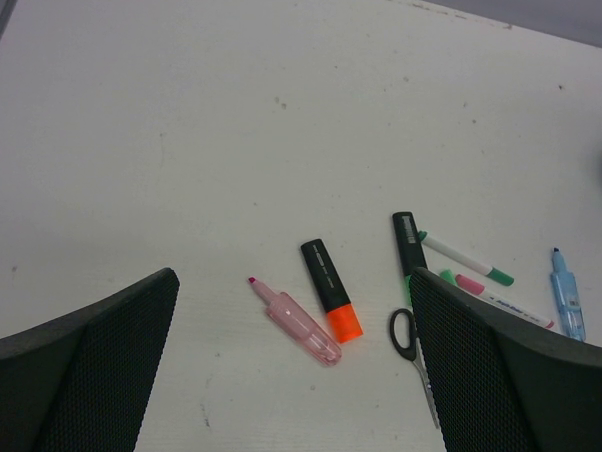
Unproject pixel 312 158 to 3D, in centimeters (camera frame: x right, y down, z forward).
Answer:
(1.3, -7.6, 44.3)

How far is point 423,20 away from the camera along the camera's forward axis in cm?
56.6

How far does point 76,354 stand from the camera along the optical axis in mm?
84

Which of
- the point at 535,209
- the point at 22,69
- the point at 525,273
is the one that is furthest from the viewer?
the point at 535,209

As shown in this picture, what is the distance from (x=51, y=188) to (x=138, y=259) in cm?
10.8

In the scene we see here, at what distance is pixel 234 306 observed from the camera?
1.211ft

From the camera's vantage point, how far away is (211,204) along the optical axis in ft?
1.310

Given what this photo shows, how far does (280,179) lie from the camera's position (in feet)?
1.395

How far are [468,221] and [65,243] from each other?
42.7 centimetres

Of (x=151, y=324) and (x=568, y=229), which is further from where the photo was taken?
(x=568, y=229)

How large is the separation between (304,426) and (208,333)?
0.393 ft

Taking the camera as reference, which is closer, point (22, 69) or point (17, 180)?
point (17, 180)

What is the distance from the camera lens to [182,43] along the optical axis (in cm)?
46.1

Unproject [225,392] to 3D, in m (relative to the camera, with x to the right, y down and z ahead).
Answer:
(-0.066, 0.146, 0.342)

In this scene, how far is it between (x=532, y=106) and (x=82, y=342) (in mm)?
637

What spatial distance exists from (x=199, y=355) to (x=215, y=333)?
0.076ft

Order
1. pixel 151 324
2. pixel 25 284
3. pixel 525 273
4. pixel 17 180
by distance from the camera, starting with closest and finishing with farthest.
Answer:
pixel 151 324 → pixel 25 284 → pixel 17 180 → pixel 525 273

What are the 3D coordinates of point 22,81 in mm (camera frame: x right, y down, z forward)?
(-285, -148, 402)

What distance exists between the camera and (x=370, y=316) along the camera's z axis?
39.3 cm

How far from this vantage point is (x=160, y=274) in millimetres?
137

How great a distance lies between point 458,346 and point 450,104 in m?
0.490

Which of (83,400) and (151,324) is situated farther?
(151,324)

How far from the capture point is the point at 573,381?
56 millimetres
